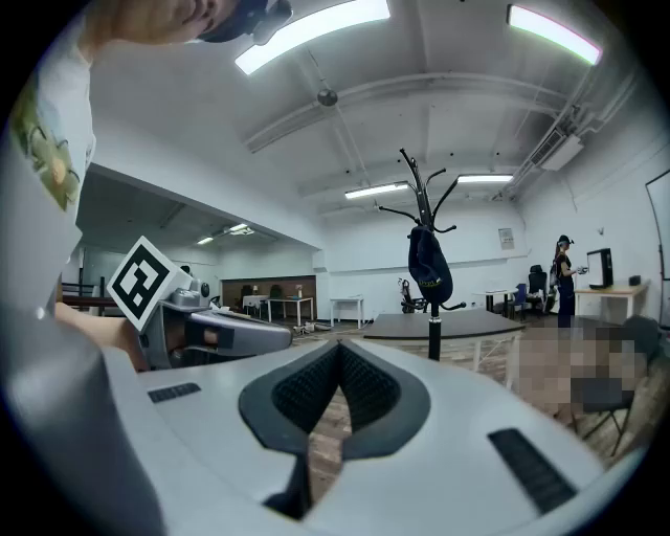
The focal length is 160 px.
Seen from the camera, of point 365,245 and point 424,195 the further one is point 365,245.
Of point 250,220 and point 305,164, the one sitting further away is point 305,164.
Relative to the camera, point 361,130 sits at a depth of 6.7 ft.
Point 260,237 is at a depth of 16.9 ft.
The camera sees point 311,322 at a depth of 12.9 ft.
